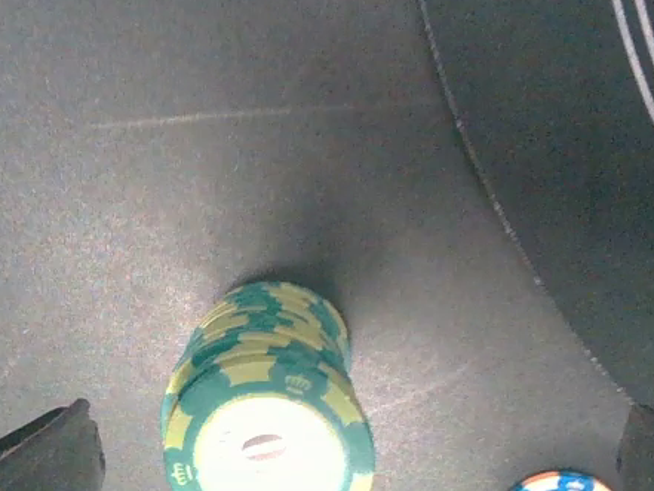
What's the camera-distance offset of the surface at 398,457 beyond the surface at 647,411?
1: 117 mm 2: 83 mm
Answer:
2
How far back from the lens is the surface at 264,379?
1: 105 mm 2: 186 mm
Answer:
1
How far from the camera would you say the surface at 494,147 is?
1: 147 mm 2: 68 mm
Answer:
1
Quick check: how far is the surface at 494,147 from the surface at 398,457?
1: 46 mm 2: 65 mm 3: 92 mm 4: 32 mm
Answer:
3
